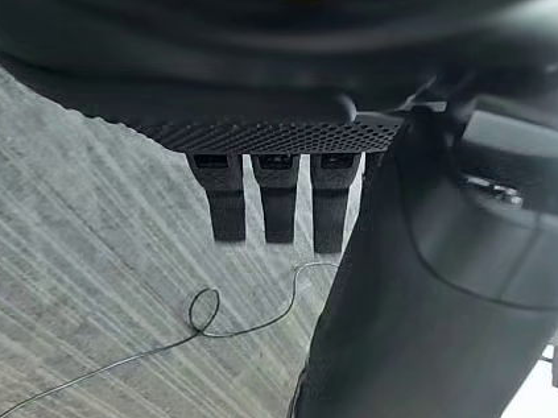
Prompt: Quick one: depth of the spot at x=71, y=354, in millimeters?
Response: 682 mm

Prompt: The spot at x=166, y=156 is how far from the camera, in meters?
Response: 0.761 m

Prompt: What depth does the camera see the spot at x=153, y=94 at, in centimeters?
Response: 6.2 cm

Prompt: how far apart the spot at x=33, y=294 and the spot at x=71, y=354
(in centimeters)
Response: 12.5 cm

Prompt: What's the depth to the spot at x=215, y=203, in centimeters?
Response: 17.1 cm

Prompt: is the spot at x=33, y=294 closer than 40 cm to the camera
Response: No

